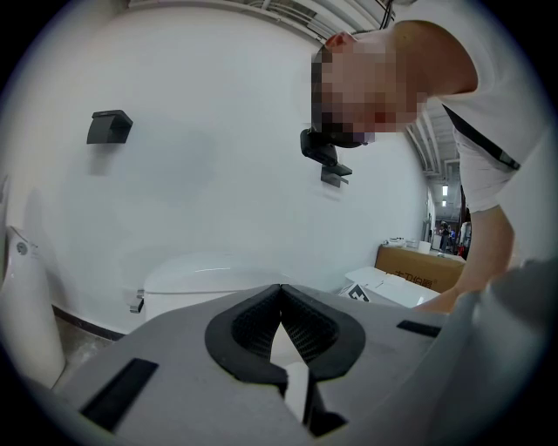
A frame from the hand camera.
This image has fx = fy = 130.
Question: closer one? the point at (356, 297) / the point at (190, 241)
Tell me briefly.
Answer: The point at (356, 297), I think.

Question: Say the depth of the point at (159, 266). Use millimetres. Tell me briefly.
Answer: Looks like 440 mm.

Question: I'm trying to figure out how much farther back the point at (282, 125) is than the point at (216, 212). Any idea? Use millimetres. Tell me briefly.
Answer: About 94 mm.

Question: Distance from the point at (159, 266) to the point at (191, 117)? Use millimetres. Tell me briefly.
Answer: About 684 mm apart.

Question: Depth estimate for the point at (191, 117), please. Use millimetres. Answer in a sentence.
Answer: I'd estimate 438 mm.

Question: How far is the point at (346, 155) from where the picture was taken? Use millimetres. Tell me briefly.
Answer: 864 mm.

